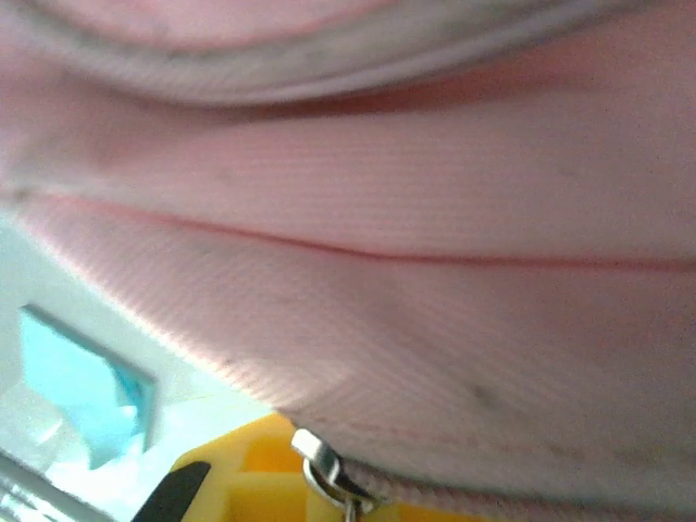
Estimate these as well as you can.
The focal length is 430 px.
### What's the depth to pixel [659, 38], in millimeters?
Depth: 83 mm.

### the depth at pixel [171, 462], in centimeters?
20.6 cm, roughly.

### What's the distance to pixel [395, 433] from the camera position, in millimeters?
About 73 mm from the camera.

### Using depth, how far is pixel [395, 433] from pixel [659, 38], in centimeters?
Estimated: 9.0 cm.

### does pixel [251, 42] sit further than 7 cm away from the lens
Yes

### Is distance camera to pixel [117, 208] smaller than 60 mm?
No

